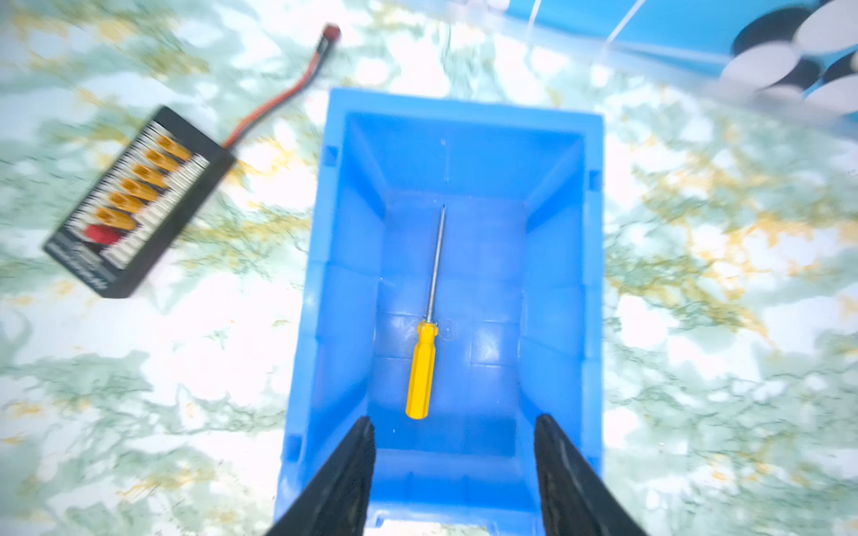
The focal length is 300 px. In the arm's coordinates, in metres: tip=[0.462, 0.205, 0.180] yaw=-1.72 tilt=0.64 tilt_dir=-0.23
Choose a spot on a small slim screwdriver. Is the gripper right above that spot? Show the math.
Small slim screwdriver: pixel (425, 353)
Going straight down, the gripper lands at: (425, 368)
Gap right in the picture ≈ -0.001 m
Gap up in the picture ≈ 0.011 m
Picture right, in the arm's axes = (cos(yaw), sin(yaw)) = (cos(-1.72), sin(-1.72)) = (-0.149, -0.989)
Picture up, in the arm's axes = (-sin(yaw), cos(yaw)) = (0.989, -0.149)
Move = gap right × picture right + gap up × picture up = -0.001 × (-0.149, -0.989) + 0.011 × (0.989, -0.149) = (0.011, -0.001) m
New position = tip + move = (0.462, 0.205) + (0.011, -0.001) = (0.473, 0.204) m
Length of the move = √(0.011² + (-0.001)²) = 0.011 m
Lined up (within 0.02 m)? 0.011 < 0.02, so yes
